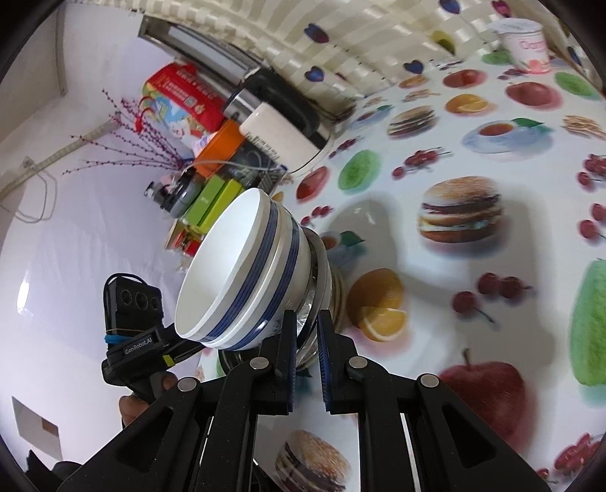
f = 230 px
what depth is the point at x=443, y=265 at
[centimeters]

18.0

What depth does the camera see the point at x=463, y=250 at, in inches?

6.7

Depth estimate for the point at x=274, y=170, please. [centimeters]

63.8

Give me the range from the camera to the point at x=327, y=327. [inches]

3.9

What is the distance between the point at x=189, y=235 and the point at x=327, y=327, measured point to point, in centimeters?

64.3

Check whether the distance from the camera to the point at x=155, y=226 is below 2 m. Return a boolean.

true

